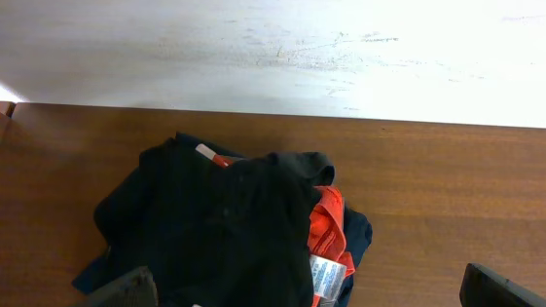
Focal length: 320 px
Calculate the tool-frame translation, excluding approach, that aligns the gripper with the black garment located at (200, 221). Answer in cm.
left by 10 centimeters, down by 10 centimeters
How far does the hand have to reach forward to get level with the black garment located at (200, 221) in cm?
17 centimeters
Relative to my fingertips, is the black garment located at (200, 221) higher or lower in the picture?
higher
